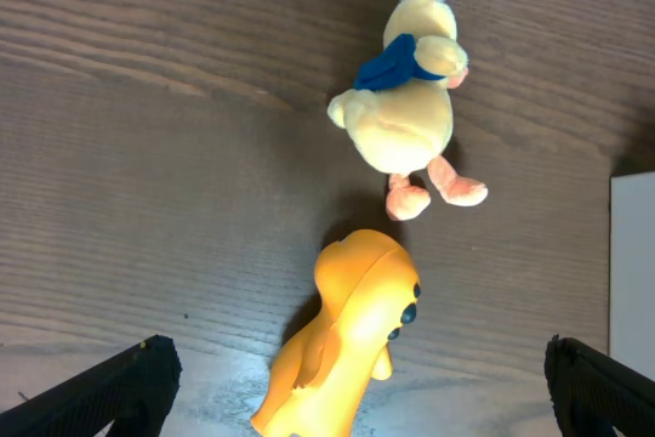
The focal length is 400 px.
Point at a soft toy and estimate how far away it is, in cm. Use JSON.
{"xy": [394, 109], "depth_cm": 23.1}
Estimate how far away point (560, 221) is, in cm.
30.8
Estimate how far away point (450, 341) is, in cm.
29.7
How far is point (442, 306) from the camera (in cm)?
29.7
